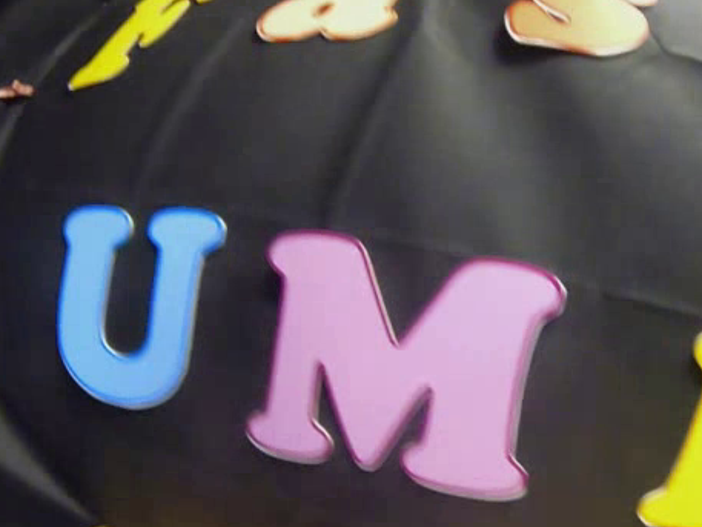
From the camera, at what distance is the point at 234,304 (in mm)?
639

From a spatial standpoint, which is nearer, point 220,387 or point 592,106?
point 592,106

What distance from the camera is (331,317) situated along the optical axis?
0.588 m

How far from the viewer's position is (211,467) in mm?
654

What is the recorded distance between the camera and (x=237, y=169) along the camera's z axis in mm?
683

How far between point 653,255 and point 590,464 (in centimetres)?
30.0

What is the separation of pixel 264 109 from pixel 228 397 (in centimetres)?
44.3

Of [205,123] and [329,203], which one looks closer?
[329,203]

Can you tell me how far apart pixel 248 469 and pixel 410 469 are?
24.1 centimetres

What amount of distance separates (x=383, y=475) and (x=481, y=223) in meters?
0.366

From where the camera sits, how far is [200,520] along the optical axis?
678 mm

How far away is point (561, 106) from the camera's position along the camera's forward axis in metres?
0.570

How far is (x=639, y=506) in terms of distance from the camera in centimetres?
46.1

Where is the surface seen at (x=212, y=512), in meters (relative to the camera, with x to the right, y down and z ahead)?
(-0.253, 0.394, 0.665)

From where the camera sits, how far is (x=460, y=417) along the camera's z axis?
530 mm

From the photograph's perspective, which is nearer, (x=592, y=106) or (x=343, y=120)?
(x=592, y=106)

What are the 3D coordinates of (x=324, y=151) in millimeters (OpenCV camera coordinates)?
(-45, -166, 645)

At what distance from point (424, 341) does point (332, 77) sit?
44.0 cm

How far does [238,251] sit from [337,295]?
0.531 feet

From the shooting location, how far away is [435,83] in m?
0.630

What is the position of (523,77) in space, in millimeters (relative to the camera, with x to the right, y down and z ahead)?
(196, -291, 599)
